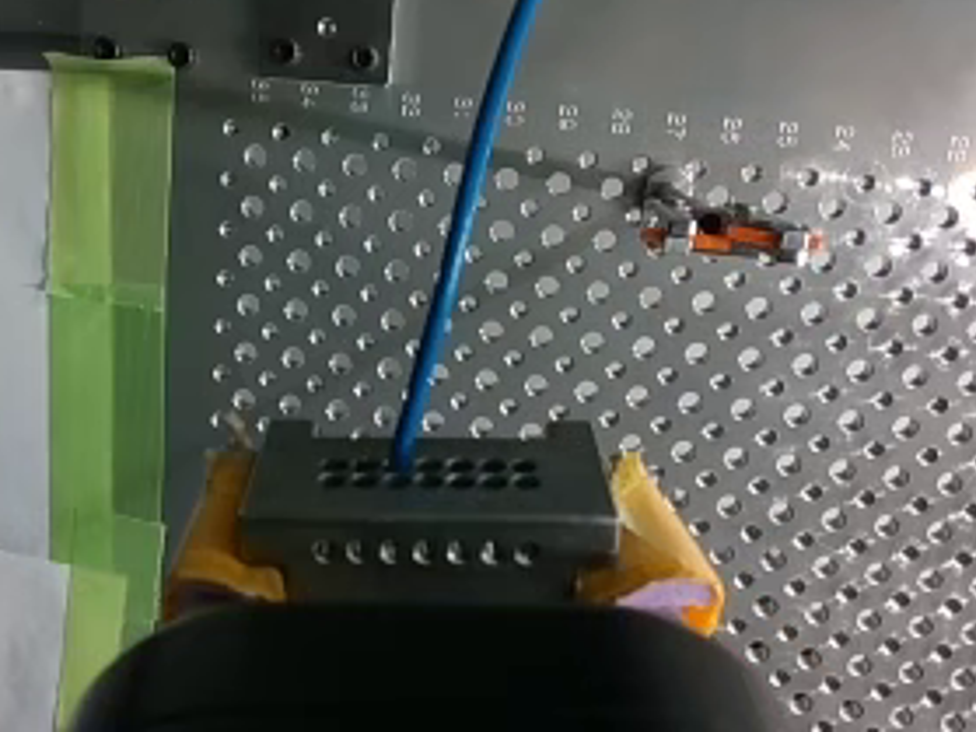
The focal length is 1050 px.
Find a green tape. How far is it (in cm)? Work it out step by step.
Pixel: (113, 92)
Edge pixels: (50, 387), (162, 387)
Size in pixels = 162 - 50 = 112 px
Real size: about 4.9 cm
Distance from the camera = focal length * real size / size in pixels = 1050 * 4.9 / 112 = 45.9 cm
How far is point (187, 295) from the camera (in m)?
0.432
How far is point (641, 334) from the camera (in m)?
0.411
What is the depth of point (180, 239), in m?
0.427
